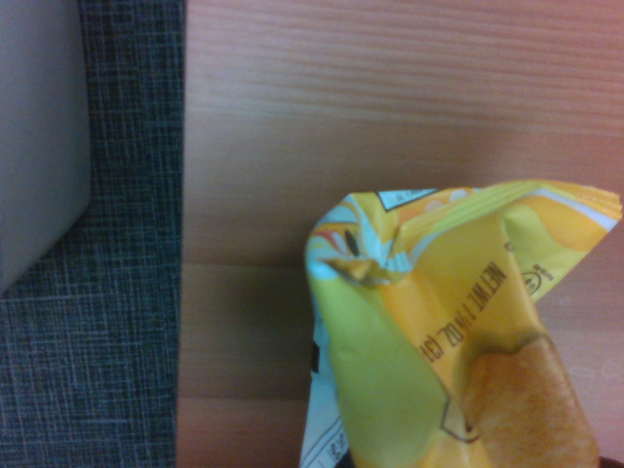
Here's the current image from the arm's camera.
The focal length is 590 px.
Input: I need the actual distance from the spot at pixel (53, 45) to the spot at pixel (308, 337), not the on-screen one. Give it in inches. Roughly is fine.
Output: Straight line: 16 in.
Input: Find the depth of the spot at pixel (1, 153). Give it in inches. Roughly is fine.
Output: Close to 14 in.
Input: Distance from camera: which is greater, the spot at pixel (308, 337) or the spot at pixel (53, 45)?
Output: The spot at pixel (53, 45) is deeper.
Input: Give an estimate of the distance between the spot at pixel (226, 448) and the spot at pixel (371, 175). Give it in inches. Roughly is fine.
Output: Roughly 4 in.
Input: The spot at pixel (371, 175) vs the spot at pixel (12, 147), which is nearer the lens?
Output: The spot at pixel (371, 175), it seems.
